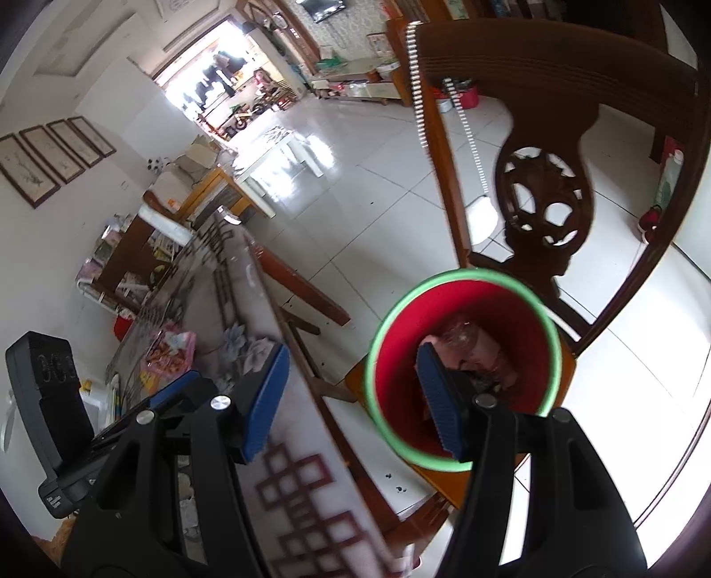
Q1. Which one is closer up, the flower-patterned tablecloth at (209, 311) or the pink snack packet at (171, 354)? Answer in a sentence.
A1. Pretty sure it's the pink snack packet.

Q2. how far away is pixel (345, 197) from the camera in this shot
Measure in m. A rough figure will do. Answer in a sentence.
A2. It's 1.7 m away.

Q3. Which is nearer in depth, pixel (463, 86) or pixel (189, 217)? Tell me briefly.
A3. Looks like pixel (463, 86).

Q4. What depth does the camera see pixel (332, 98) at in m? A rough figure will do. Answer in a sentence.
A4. I'd estimate 3.0 m.

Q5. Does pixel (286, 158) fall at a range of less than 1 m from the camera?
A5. no

